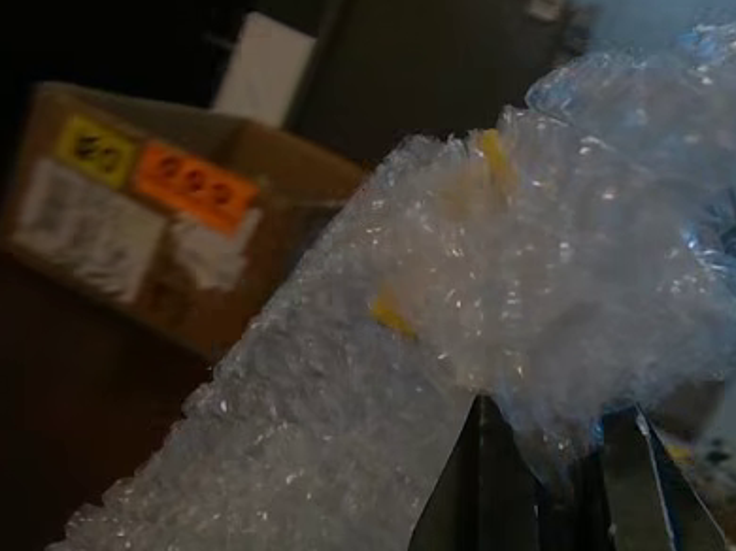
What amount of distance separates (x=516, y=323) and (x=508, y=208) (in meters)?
0.018

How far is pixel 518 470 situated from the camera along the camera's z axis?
0.079 meters

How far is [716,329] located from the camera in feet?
0.282

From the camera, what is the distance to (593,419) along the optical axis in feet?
0.284

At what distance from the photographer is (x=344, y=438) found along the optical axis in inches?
5.16

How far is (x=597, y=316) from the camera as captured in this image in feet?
0.293

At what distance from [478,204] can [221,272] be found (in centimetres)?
66.4

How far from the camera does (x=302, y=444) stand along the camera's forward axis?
0.136 m

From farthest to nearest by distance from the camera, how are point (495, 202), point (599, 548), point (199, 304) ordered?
1. point (199, 304)
2. point (495, 202)
3. point (599, 548)

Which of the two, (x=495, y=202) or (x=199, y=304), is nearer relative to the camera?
(x=495, y=202)

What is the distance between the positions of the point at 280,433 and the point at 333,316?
0.077 feet

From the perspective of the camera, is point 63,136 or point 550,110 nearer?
point 550,110

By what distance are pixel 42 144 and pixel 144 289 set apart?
0.170 meters

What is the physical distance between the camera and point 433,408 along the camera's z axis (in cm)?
11.6

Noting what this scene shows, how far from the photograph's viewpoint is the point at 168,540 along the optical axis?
0.475 feet

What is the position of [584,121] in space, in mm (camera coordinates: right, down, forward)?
(31, -22, 105)

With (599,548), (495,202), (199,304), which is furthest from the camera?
(199,304)

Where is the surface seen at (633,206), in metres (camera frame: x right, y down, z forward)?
(0.034, -0.009, 0.095)

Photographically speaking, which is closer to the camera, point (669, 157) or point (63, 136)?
point (669, 157)

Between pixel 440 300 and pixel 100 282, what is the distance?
0.719 meters

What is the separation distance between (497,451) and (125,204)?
731 mm

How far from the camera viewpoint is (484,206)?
10.8 centimetres

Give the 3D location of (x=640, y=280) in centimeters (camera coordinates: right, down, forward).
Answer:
(3.3, 0.1, 9.0)
